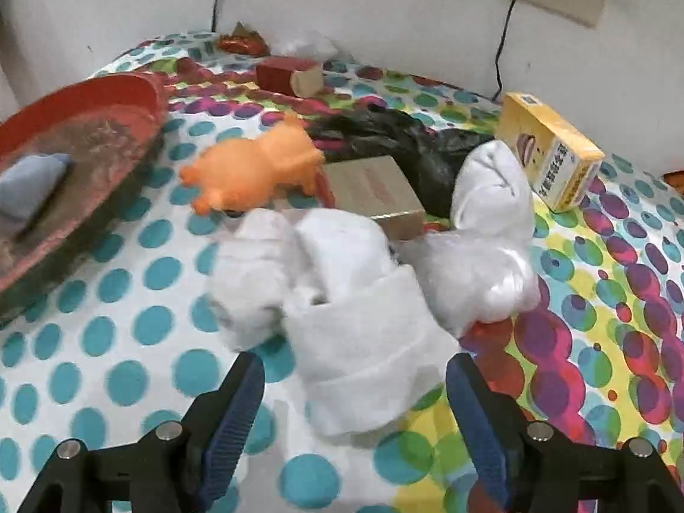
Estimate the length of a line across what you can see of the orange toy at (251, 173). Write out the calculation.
Real span ≈ 7.3 cm
Endpoints: (198, 194), (318, 149)
Apparent span = √((318 − 198)² + (194 − 149)²) = 128 px
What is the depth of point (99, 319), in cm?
16.8
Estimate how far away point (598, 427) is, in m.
0.138
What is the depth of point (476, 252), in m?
0.157
